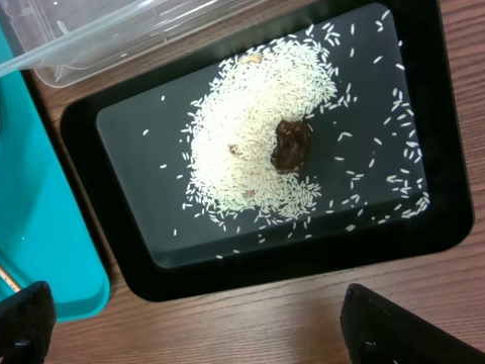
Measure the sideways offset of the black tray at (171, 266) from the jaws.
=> left by 2.6 centimetres
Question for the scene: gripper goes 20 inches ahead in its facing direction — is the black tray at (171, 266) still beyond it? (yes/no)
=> no
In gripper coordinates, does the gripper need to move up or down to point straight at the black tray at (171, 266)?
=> down
